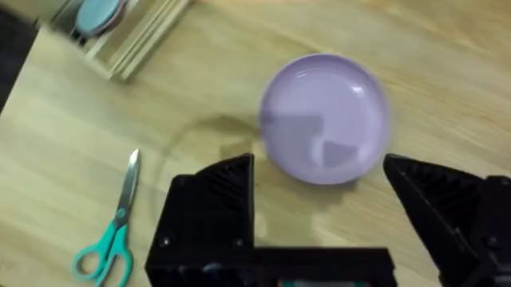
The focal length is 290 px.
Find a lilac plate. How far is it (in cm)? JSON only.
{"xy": [325, 115], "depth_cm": 42.2}
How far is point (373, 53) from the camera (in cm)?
43.1
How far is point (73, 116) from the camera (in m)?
0.430
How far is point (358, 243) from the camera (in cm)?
41.1
